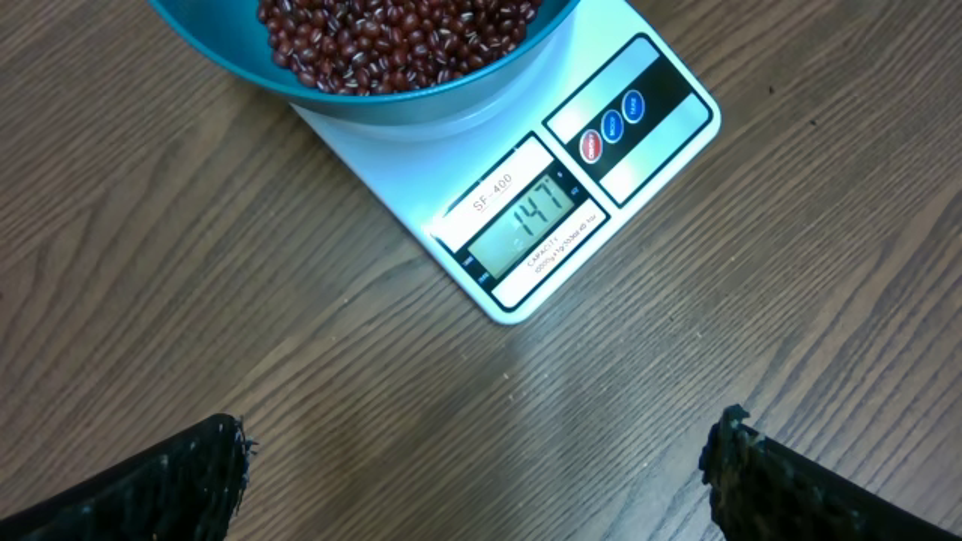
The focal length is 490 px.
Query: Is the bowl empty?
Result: No, the bowl has dark red beans in it.
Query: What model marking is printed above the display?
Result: The marking reads SF-400.
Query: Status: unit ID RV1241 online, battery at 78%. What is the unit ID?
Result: RV1241
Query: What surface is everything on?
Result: It is a brown wooden surface.
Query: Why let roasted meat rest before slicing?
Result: Resting helps the meat keep its juices when it is cut.
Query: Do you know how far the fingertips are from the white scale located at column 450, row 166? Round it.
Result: 6 in
